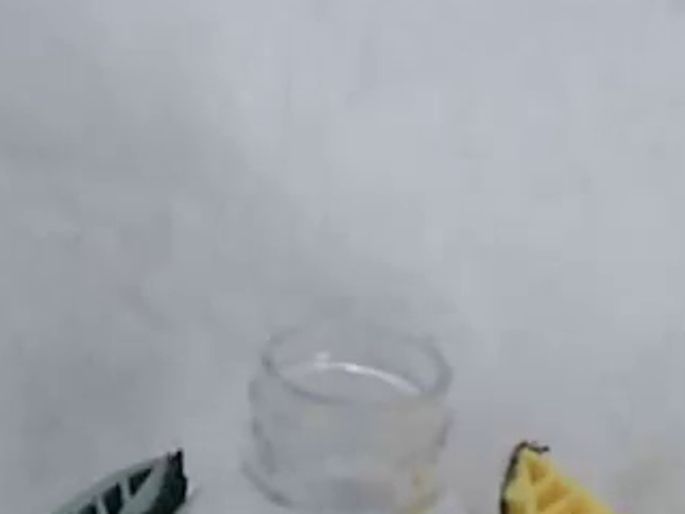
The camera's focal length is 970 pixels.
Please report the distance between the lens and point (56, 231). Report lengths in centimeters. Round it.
14 centimeters, roughly.
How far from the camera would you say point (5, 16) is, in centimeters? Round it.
Maybe 14 centimeters.
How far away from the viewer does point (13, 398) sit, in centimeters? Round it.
The depth is 14 centimeters.
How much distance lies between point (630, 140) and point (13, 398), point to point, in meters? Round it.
Around 0.10 meters, point to point.
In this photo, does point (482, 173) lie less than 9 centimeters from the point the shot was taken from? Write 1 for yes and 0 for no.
0
